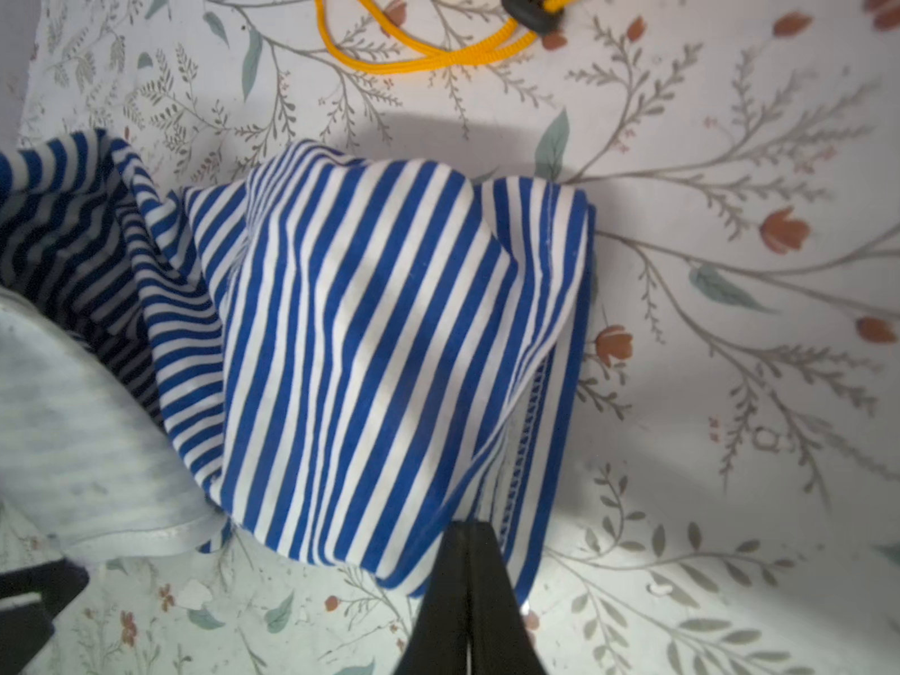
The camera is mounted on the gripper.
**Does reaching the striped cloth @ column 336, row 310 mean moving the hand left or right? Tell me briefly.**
Easy: left.

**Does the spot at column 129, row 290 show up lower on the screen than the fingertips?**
No.

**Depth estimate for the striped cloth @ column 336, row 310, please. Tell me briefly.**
The depth is 4 in.

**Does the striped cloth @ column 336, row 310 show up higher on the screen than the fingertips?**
Yes.

